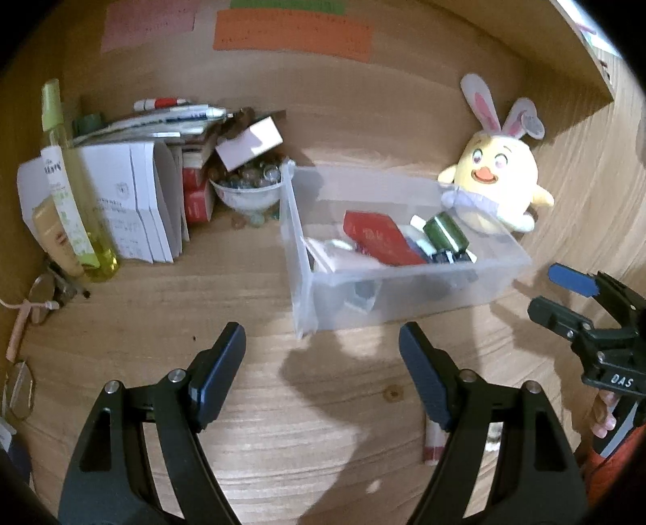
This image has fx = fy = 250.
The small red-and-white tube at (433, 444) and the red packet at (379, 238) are 7.8 inches apart.
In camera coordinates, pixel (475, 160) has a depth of 12.6 inches.
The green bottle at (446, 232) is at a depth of 10.6 inches.
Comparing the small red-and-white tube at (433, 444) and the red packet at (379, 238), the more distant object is the red packet.
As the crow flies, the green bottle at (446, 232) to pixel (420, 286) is 4.9 inches.
